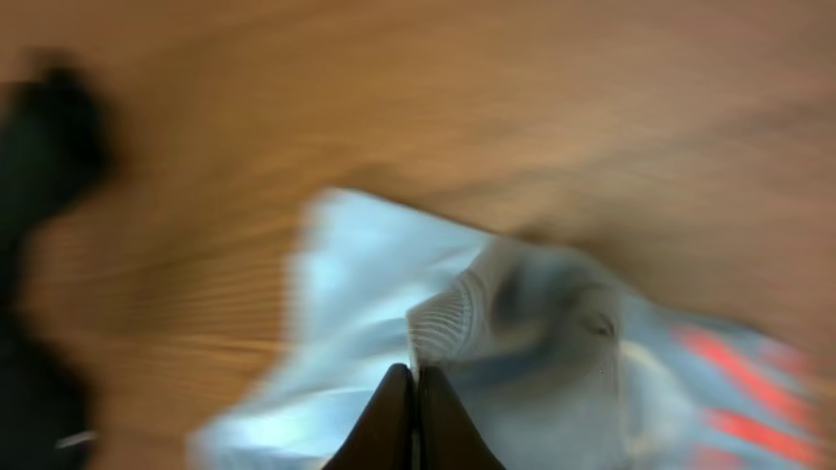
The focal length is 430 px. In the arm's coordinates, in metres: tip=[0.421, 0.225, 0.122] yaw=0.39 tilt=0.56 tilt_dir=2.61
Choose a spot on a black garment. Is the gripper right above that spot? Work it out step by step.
Black garment: at (54, 149)
Spot straight below the gripper: (497, 310)
Gap right in the picture ≈ -0.311 m
Gap up in the picture ≈ 0.093 m
Picture right, in the arm's axes = (cos(yaw), sin(yaw)) = (cos(0.39), sin(0.39)) = (0.925, 0.380)
Picture up, in the arm's axes = (-sin(yaw), cos(yaw)) = (-0.380, 0.925)
Move = gap right × picture right + gap up × picture up = -0.311 × (0.925, 0.380) + 0.093 × (-0.380, 0.925) = (-0.323, -0.032) m
Target = tip + move = (0.421, 0.225) + (-0.323, -0.032) = (0.098, 0.193) m
Length of the move = √((-0.323)² + (-0.032)²) = 0.325 m
Lined up (within 0.02 m)? 0.325 ≥ 0.02, so no
